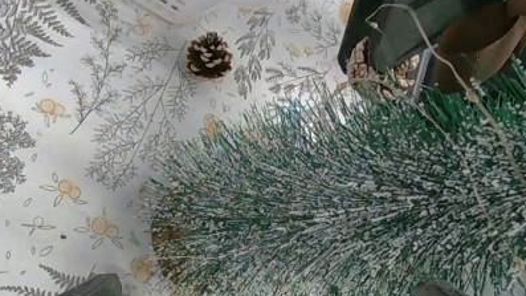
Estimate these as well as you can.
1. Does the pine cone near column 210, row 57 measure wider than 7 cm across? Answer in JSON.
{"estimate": false}
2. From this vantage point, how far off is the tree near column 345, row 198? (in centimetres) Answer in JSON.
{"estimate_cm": 20.8}
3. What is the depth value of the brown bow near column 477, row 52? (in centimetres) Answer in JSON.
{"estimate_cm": 20.7}
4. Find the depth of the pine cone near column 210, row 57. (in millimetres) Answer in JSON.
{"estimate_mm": 423}
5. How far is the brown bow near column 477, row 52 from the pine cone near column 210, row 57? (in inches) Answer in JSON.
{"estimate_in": 10.3}
